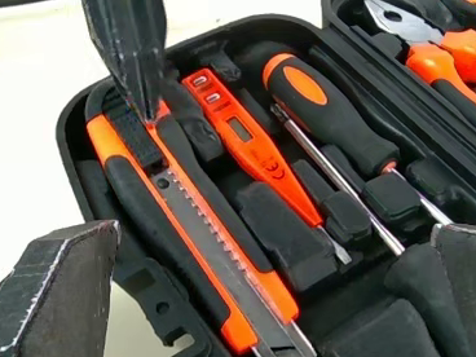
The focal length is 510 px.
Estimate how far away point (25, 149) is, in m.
0.290
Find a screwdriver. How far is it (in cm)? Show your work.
Location: (296, 86)
Edge pixels: (320, 139), (350, 102)
Apparent size = sqrt((350 - 320)^2 + (139 - 102)^2) = 48 px
True size: about 2.2 cm
Distance = focal length * true size / apparent size = 510 * 2.2 / 48 = 23.4 cm
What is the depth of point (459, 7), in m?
0.268
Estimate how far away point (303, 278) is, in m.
0.192
